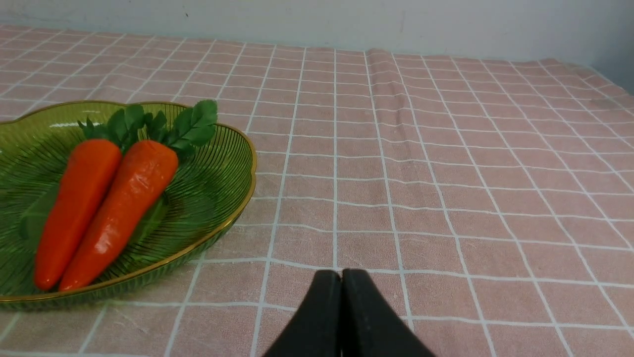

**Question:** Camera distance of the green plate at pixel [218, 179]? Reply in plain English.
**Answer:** About 39.6 cm.

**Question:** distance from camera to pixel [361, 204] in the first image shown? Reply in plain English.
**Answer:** Somewhere near 39.4 cm.

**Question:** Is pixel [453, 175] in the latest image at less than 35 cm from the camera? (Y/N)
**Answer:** N

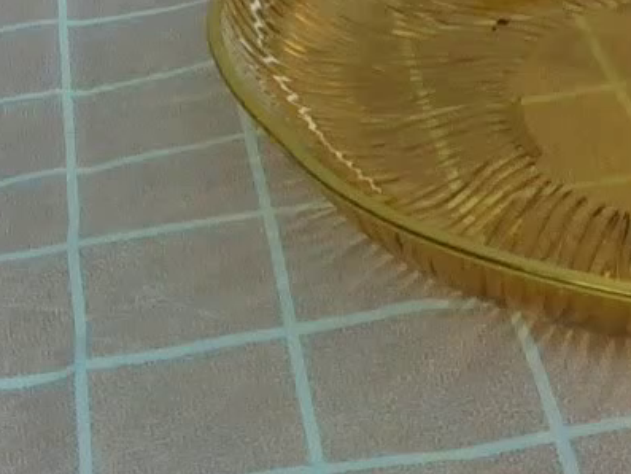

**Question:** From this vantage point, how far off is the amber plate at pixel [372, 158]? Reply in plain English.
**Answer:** Maybe 36.1 cm.

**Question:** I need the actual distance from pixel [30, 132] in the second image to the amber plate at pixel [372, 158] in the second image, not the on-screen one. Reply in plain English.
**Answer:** Close to 9.6 cm.

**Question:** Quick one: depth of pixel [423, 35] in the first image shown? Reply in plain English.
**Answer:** 71.8 cm, roughly.

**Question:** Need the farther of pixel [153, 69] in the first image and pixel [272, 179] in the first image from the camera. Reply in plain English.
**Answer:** It's pixel [153, 69] in the first image.

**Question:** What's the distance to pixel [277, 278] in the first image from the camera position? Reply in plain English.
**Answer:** 31.1 cm or so.

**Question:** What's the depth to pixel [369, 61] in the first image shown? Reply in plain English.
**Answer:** That's 69.1 cm.

